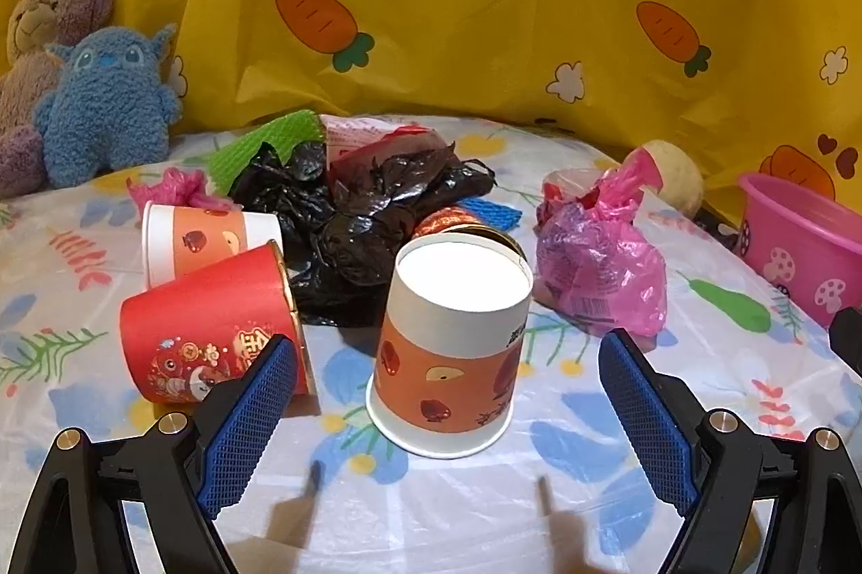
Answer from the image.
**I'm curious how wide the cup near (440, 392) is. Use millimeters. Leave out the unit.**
55

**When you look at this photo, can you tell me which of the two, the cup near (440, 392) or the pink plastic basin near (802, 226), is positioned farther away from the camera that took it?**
pink plastic basin

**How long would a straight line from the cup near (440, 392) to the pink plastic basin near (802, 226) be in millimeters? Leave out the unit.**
348

